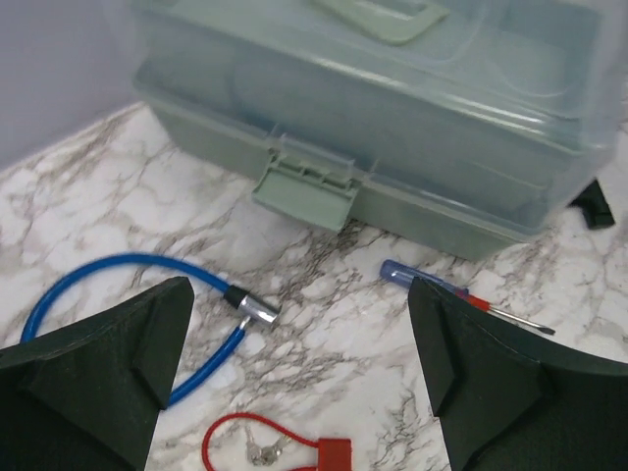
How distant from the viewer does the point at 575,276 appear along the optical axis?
1.445ft

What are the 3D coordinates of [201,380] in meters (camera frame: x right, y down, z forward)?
(-0.112, 0.136, 0.371)

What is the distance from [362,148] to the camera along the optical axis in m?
0.325

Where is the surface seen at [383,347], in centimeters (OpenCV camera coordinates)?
(6.9, 11.3, 40.2)

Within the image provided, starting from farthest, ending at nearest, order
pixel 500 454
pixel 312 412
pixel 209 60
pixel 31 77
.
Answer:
pixel 31 77 > pixel 312 412 > pixel 209 60 > pixel 500 454

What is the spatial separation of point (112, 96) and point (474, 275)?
0.498 meters

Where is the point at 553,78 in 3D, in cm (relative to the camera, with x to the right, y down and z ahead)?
(16.5, -11.3, 26.5)

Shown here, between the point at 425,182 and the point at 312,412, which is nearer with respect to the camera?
the point at 425,182

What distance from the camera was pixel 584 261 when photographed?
448mm

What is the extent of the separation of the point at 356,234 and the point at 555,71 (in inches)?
9.71

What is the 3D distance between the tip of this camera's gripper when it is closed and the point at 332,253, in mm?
292

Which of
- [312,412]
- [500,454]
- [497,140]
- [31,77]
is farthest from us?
[31,77]

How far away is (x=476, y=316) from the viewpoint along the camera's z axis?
0.337 feet

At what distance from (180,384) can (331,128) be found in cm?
28.5

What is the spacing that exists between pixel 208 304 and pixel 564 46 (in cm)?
38.8

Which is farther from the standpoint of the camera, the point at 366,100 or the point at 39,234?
the point at 39,234

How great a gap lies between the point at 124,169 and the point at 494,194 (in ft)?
1.376

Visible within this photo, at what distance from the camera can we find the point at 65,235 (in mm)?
438

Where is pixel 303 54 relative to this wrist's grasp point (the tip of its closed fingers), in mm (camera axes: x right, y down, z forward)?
(-3, -153, 127)

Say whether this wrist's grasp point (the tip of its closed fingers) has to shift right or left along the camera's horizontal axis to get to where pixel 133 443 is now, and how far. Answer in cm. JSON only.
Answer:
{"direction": "left", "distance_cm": 4.4}

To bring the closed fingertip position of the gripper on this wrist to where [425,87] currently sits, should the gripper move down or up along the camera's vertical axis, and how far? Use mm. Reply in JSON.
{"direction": "up", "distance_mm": 124}

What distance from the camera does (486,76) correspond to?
0.266m

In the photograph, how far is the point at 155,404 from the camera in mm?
118

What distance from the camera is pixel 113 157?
48.0 centimetres

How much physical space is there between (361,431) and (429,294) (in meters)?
0.293

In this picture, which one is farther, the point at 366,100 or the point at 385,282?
the point at 385,282

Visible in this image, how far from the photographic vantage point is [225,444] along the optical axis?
1.187 feet
